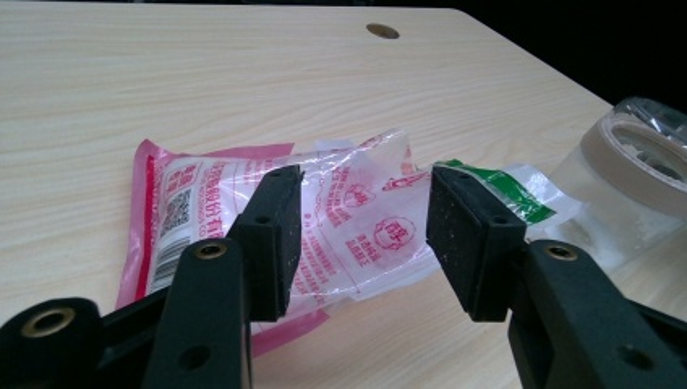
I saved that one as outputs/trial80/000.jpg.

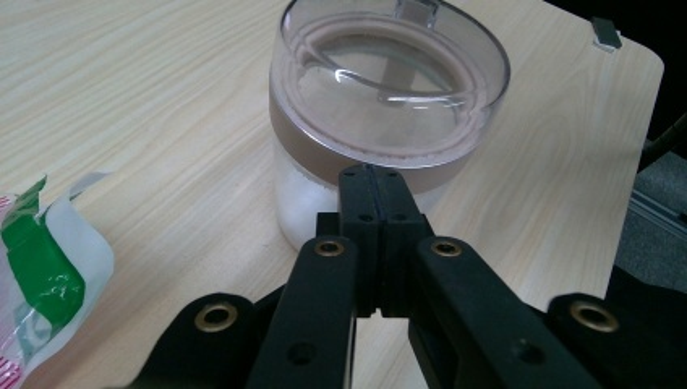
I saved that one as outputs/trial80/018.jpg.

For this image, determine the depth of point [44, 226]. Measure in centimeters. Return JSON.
{"answer_cm": 9.0}
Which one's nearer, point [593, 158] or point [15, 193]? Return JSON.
{"answer": "point [15, 193]"}
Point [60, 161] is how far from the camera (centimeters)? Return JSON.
{"answer_cm": 19.7}
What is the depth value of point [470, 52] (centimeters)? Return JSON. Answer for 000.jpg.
{"answer_cm": 52.6}
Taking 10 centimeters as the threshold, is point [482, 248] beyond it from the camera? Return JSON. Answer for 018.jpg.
{"answer": true}
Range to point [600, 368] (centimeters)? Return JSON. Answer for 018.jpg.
{"answer_cm": 5.0}
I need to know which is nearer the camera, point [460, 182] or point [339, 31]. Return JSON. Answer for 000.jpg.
{"answer": "point [460, 182]"}
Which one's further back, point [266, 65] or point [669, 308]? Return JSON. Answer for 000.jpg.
{"answer": "point [266, 65]"}
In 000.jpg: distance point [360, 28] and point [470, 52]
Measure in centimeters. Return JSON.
{"answer_cm": 17.2}
